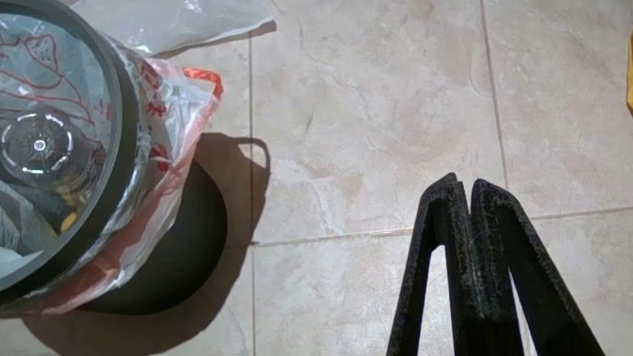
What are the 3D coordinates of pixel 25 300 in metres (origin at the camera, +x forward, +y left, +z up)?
(0.473, 0.211, -0.092)

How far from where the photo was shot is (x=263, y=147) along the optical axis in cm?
76.3

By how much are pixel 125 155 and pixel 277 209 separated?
0.273m

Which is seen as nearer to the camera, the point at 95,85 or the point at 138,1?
the point at 95,85

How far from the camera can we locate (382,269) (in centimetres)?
67.8

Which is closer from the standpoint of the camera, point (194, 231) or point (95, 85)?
point (95, 85)

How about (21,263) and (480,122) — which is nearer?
(21,263)

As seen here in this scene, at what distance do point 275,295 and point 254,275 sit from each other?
1.42 inches

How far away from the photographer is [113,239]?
1.615 ft

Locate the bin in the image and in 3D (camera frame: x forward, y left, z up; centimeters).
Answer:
(176,257), at (62.7, 13.8, -8.1)

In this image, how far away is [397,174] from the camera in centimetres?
71.3

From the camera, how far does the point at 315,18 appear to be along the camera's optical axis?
0.811 metres

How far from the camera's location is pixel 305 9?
2.682ft

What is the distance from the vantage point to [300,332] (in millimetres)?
676

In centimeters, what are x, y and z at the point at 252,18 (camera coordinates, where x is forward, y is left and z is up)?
(81.3, 7.9, 20.5)

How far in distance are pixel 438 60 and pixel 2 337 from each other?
61.9 cm

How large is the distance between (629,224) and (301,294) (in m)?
0.388

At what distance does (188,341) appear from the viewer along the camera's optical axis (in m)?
0.702
